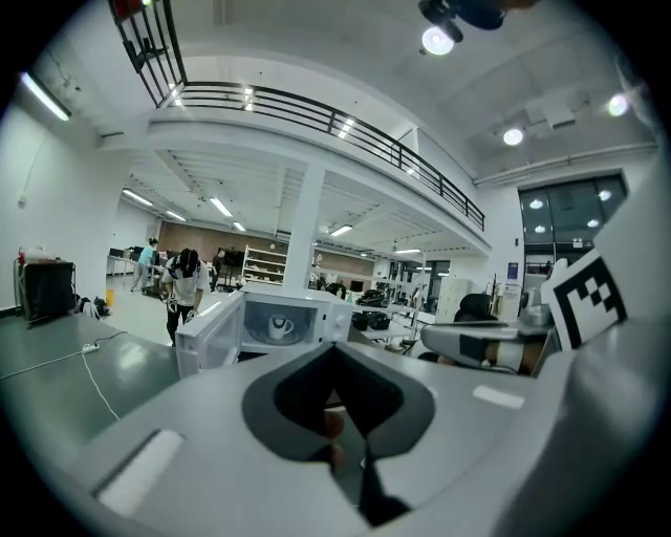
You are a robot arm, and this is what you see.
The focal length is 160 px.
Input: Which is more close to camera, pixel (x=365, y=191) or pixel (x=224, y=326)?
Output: pixel (x=224, y=326)
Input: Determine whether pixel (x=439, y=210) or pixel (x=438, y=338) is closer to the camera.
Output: pixel (x=438, y=338)
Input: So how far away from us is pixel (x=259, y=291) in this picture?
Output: 0.56 metres
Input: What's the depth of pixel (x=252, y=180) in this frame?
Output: 2.46 metres
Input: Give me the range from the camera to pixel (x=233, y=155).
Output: 1.76 metres
